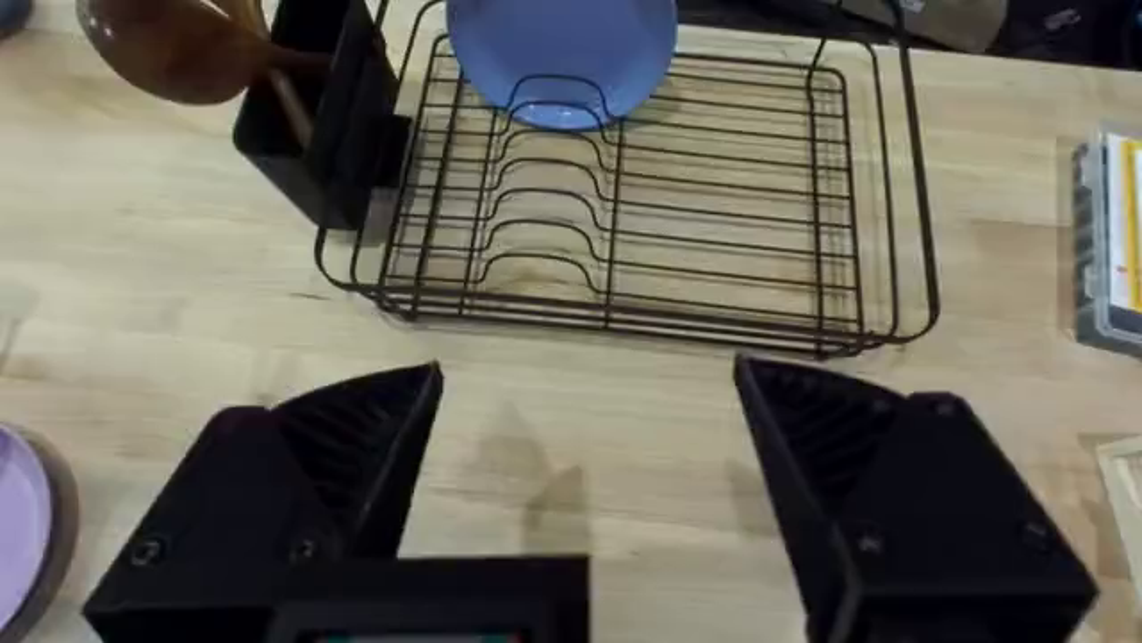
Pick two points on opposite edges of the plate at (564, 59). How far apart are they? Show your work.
Actual span ≈ 16.5 cm
Edge pixels: (461, 65), (668, 65)
Apparent span = 668 - 461 = 207 px
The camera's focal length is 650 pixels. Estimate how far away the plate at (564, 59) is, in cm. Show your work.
Depth = focal length * actual span / apparent span = 650 * 16.5 / 207 = 51.8 cm
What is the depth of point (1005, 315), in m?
0.515
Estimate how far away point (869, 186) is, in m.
0.554
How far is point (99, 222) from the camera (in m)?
0.528
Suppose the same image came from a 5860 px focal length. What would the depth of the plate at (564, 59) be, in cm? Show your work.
Depth = focal length * actual span / apparent span = 5860 * 16.5 / 207 = 467.1 cm
